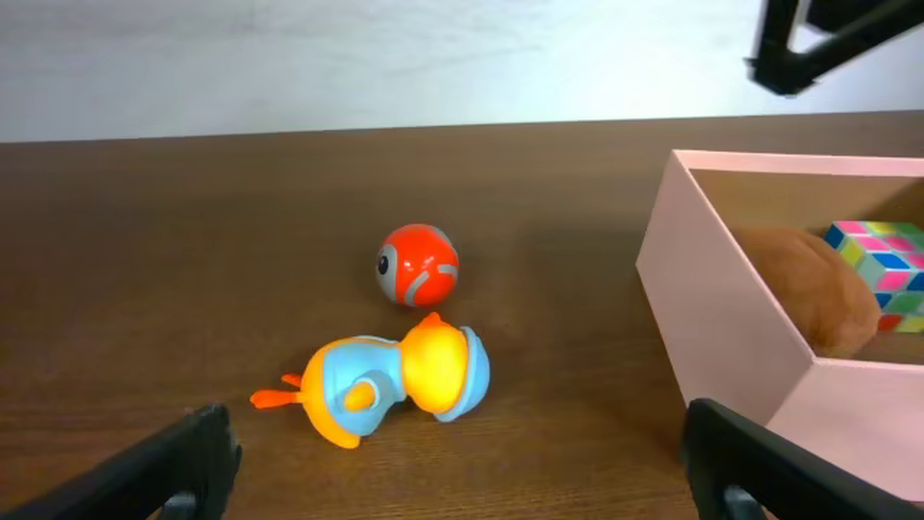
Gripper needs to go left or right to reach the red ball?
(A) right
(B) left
B
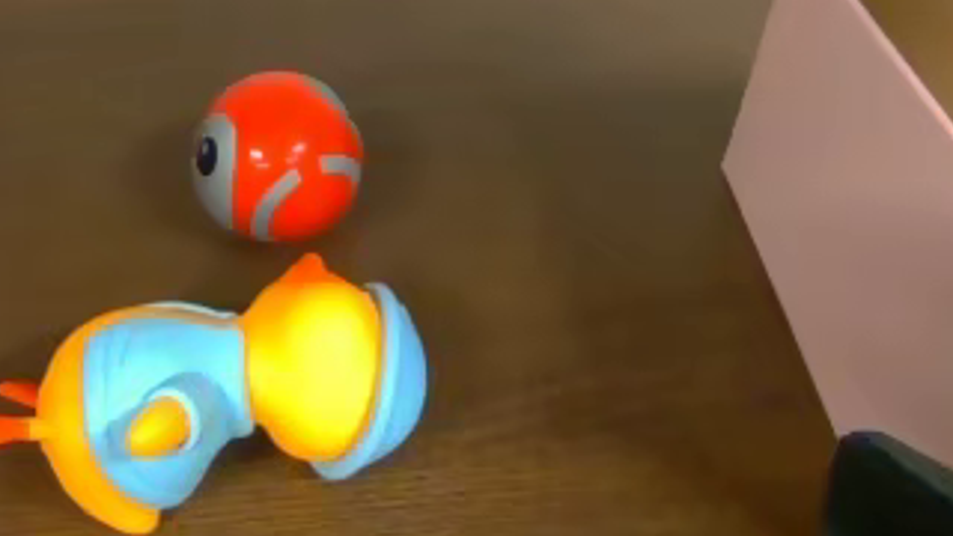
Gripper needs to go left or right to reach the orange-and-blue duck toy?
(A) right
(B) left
B
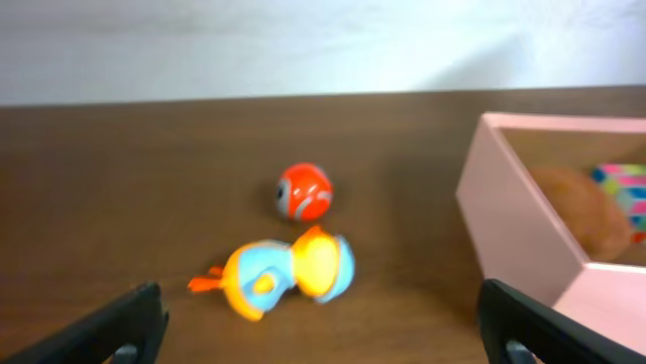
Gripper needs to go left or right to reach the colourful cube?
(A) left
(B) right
B
